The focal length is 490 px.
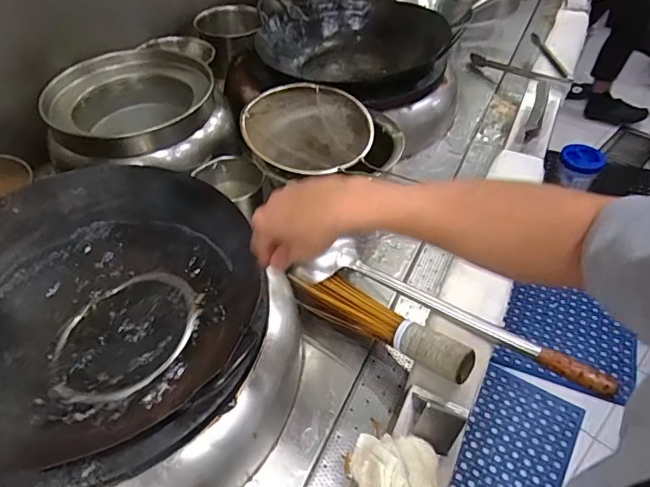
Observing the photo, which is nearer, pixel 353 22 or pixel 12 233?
pixel 12 233

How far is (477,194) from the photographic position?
0.42 metres

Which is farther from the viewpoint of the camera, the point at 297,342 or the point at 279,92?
the point at 279,92

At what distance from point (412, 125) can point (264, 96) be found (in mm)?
342

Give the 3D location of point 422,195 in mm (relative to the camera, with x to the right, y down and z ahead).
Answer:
(85, -42, 427)

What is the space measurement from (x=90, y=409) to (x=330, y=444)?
0.30m

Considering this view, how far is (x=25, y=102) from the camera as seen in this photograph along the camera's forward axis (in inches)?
42.44

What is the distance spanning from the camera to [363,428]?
0.66 meters

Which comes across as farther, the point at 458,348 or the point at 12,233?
the point at 12,233

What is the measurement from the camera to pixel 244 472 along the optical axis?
61.3cm

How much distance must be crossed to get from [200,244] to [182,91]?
431 millimetres

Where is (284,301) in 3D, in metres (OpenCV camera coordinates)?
(-0.061, 0.088, 0.742)

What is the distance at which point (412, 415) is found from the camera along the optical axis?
616 mm

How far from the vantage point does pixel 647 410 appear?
24.8cm

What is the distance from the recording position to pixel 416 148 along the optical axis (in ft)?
3.52

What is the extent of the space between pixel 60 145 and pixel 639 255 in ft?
2.99

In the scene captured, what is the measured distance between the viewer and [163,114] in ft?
3.39

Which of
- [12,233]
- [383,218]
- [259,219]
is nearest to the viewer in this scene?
[383,218]

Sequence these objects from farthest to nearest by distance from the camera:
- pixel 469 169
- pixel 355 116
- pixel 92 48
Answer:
pixel 92 48, pixel 469 169, pixel 355 116

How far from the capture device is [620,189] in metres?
2.17

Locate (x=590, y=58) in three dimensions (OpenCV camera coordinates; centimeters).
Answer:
(131.3, -91.5, 244.0)

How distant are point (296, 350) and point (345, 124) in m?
0.43

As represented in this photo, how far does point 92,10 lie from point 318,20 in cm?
55.1
